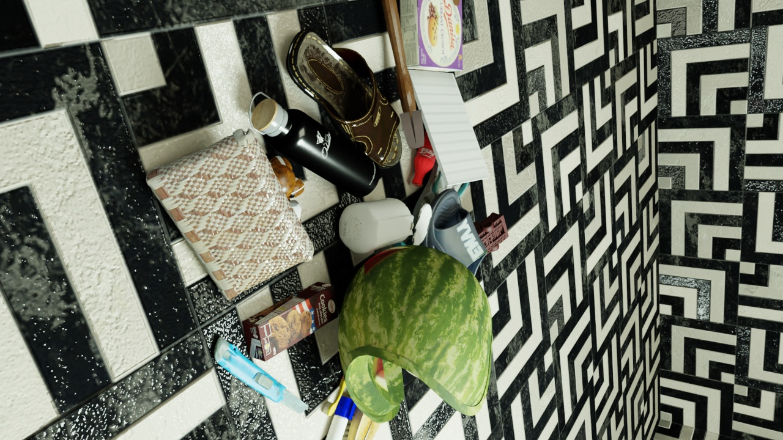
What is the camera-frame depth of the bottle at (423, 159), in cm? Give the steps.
Edges: (426, 131), (417, 186)
Actual size parallel to the image plane ≈ 9.9 cm
Apparent size = √((426 - 417)² + (186 - 131)²) = 56 px
Focal length ≈ 560 px
Distance = focal length · actual size / apparent size = 560 · 9.9 / 56 = 99.0 cm
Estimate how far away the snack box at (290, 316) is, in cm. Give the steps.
Edges: (247, 344), (334, 298)
Actual size parallel to the image plane ≈ 13.5 cm
Apparent size = √((334 - 247)² + (344 - 298)²) = 98 px
Distance = focal length · actual size / apparent size = 560 · 13.5 / 98 = 77.1 cm
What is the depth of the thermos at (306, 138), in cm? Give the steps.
Edges: (250, 106), (375, 187)
Actual size parallel to the image plane ≈ 20.0 cm
Apparent size = √((375 - 250)² + (187 - 106)²) = 149 px
Distance = focal length · actual size / apparent size = 560 · 20.0 / 149 = 75.2 cm
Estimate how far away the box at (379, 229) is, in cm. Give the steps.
Edges: (338, 230), (431, 216)
Actual size parallel to the image plane ≈ 14.8 cm
Apparent size = √((431 - 338)² + (230 - 216)²) = 94 px
Distance = focal length · actual size / apparent size = 560 · 14.8 / 94 = 88.2 cm
